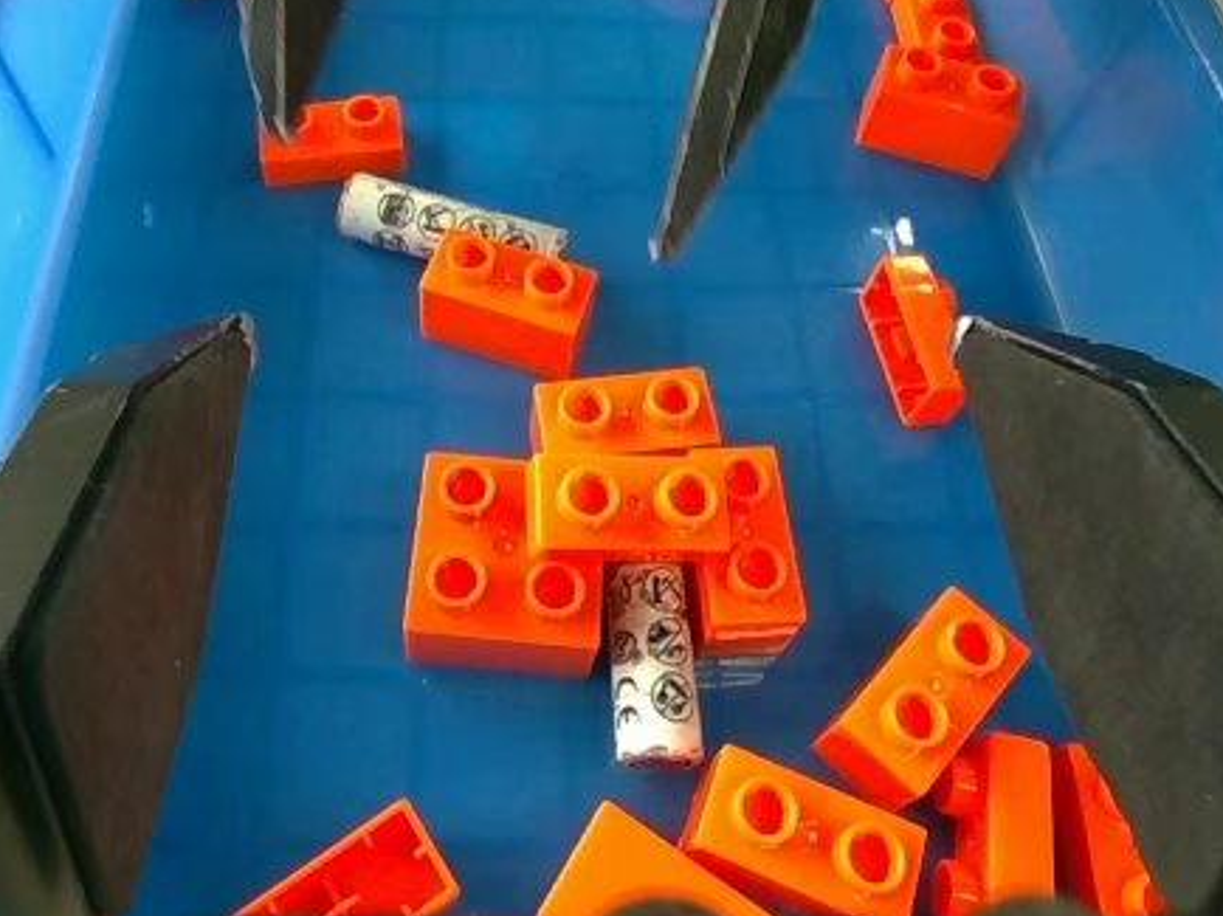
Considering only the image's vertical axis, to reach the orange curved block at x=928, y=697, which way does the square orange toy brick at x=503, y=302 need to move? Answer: down
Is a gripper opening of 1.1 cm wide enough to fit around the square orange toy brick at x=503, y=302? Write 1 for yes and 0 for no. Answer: 0
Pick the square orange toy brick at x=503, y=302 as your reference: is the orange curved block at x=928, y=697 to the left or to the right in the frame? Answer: right
